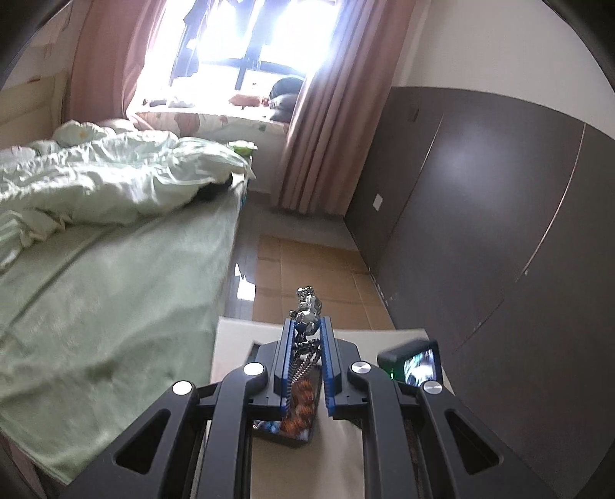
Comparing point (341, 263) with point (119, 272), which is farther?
point (341, 263)

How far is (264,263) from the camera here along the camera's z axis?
1.25 meters

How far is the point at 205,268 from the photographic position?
47.2 centimetres

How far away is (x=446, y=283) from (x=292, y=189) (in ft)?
3.96

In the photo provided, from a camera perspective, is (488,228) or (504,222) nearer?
(504,222)

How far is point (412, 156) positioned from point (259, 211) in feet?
3.63

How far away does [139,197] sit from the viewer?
0.50 meters

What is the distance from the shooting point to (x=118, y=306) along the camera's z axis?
31.5 cm

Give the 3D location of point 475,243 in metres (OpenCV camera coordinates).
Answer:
(0.617, -0.072, 0.704)

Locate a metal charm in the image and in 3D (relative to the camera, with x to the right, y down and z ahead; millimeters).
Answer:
(306,307), at (0, 26, 136)

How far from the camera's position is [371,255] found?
1.45 meters

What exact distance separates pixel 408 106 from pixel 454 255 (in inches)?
38.86

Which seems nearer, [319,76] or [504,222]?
[504,222]

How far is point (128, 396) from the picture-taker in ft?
0.71

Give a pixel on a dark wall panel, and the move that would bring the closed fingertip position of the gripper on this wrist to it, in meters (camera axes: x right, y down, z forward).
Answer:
(500, 230), offset (0.651, -0.144, 0.462)

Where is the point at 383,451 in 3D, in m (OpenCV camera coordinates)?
(0.019, 0.047, 0.043)

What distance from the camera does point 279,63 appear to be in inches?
68.10

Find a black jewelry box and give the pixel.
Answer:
(286, 432)

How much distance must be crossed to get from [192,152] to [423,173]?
103.7 centimetres

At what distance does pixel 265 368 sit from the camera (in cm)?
8.0
